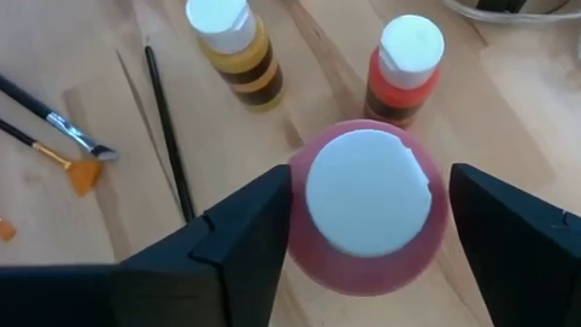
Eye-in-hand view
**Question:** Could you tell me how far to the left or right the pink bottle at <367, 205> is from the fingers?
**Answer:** left: 0.5 centimetres

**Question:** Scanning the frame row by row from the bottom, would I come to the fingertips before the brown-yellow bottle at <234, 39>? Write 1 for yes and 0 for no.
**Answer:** 1

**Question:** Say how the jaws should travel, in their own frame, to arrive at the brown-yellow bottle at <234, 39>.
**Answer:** left: 5.9 centimetres, then up: 2.7 centimetres, then forward: 8.1 centimetres

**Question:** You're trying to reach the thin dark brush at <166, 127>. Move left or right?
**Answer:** left

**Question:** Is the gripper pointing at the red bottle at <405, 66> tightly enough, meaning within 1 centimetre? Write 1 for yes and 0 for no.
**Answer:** 0

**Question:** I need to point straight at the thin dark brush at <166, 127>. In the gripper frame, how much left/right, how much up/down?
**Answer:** left: 12.6 centimetres, then down: 4.0 centimetres

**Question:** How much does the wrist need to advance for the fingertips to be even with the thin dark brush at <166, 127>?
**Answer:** approximately 14.1 centimetres

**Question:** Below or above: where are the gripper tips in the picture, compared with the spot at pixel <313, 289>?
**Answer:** above

